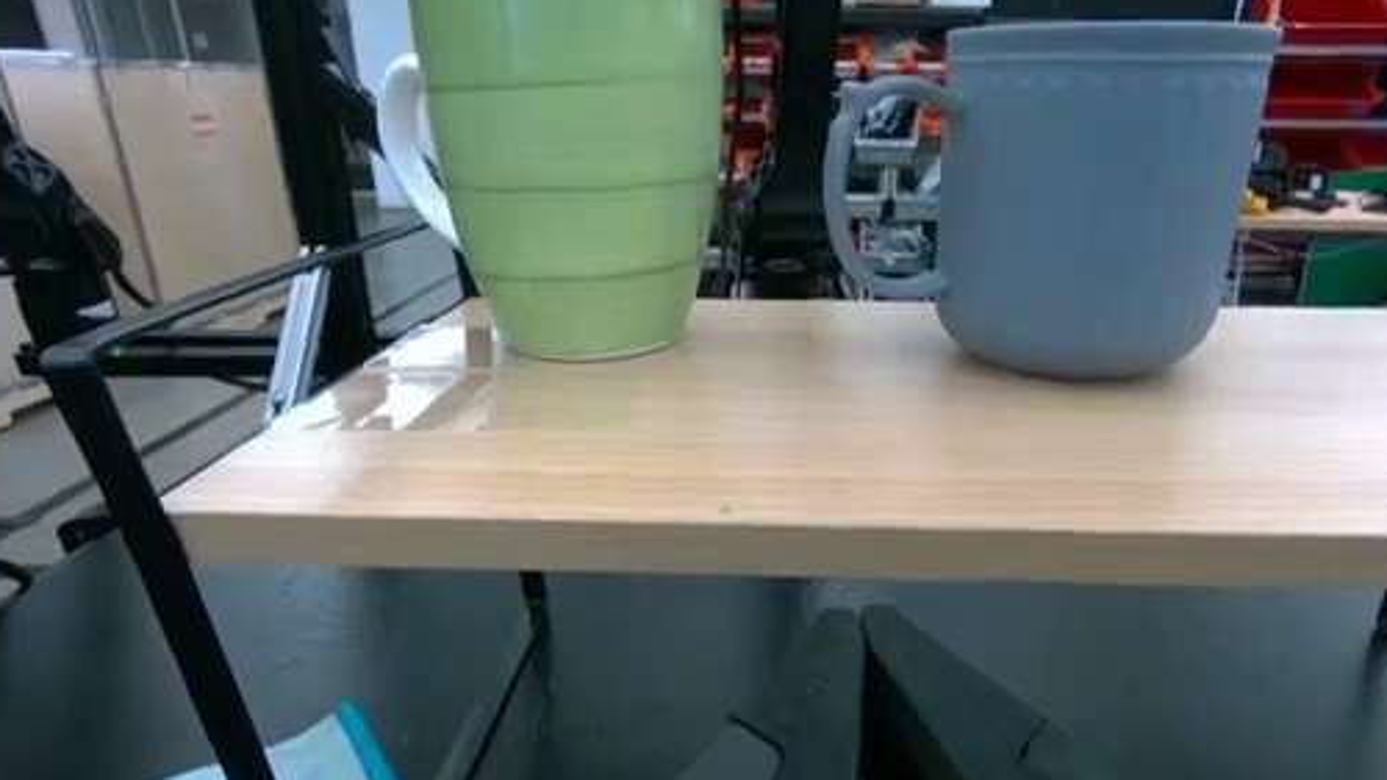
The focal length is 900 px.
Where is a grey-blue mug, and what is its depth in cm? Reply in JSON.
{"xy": [1099, 109], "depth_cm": 22.2}
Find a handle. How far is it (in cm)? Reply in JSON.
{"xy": [409, 179], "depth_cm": 30.7}
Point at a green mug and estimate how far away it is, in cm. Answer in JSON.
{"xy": [570, 73], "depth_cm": 23.6}
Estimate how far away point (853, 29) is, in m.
2.208
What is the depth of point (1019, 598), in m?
0.454
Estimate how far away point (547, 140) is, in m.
0.244
